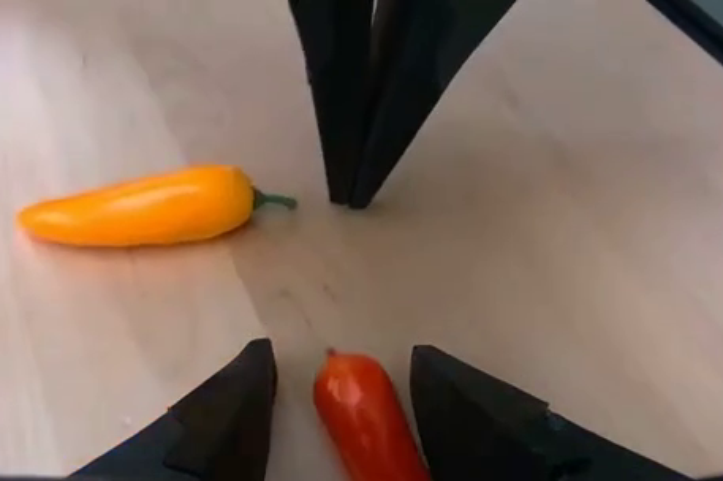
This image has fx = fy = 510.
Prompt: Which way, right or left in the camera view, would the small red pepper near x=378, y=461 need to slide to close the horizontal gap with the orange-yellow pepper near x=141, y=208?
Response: left

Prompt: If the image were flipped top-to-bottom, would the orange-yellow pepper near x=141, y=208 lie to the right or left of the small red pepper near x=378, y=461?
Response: left

